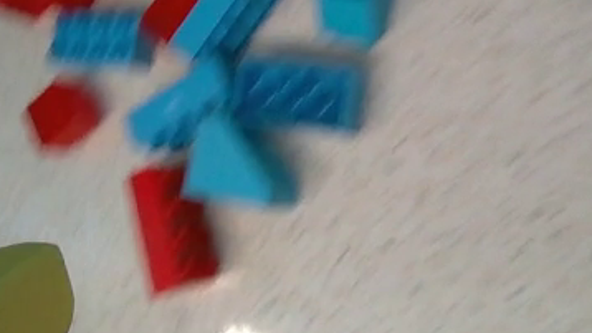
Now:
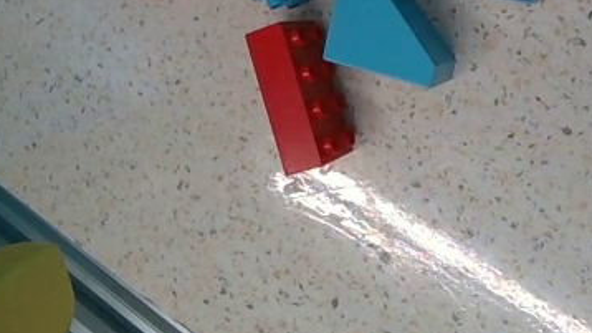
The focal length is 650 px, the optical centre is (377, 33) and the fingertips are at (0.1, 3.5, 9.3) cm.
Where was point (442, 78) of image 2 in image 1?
[287, 206]
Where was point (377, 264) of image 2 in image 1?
out of view
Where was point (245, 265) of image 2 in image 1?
out of view
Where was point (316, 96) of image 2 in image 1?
[181, 227]
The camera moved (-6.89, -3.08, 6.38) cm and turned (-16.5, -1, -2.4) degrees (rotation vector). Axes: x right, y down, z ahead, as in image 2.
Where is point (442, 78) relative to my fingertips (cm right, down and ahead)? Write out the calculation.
In image 1: (287, 206)
Lens distortion: small
Corrected for the turn = (287, 206) rotated by (16.5, 1, 2.4) degrees = (298, 11)
Disparity in x = 298 − 442 = -144 px
Pixels from centre = 298 − 377 = -79 px
Depth = (focal length × move right − pixels from centre × move ahead) ÷ disparity = (650 × (-6.89) − (-79) × 6.38) ÷ (-144) = (-4478.5 − (-504.02)) ÷ (-144) = -3974.48 ÷ (-144) = 27.6 cm
Right of the camera = (x − centre x) × depth ÷ focal length = (442 − 377) × 27.6 ÷ 650 = 2.8 cm
Down from the camera = (y − centre y) × depth ÷ focal length = (78 − 33) × 27.6 ÷ 650 = 1.9 cm
From the fingertips = (right, down, depth) − fingertips = (2.8, 1.9, 27.6) − (0.1, 3.5, 9.3) = (2.7, -1.6, 18.3) cm
Would closing now pinch that exact spot? no
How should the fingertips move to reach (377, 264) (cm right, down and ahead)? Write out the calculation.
In image 1: out of view, so can't triangulate
Estimated depth ≈ 29.7 cm
Right of the camera = (x − centre x) × depth ÷ focal length = (377 − 377) × 29.7 ÷ 650 = 0.0 cm
Down from the camera = (y − centre y) × depth ÷ focal length = (264 − 33) × 29.7 ÷ 650 = 10.6 cm
From the fingertips = (right, down, depth) − fingertips = (0.0, 10.6, 29.7) − (0.1, 3.5, 9.3) = (-0.1, 7.1, 20.4) cm
Would closing now pinch that exact spot? no
